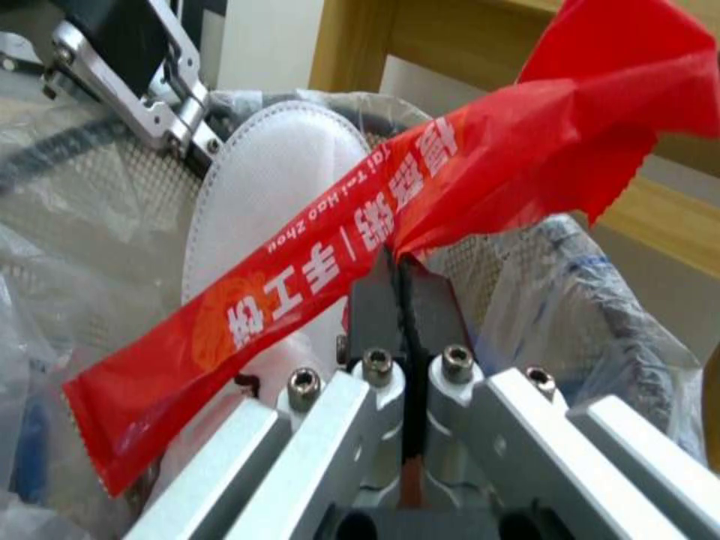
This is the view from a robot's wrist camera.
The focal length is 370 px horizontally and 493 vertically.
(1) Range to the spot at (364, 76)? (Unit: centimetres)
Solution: 143.0
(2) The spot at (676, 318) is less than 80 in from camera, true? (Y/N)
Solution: Y
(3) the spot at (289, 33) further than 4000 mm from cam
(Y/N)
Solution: N
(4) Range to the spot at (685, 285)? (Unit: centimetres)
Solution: 114.5
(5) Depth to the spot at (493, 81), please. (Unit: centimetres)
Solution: 133.0
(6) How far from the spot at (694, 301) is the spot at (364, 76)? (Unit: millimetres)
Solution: 1249
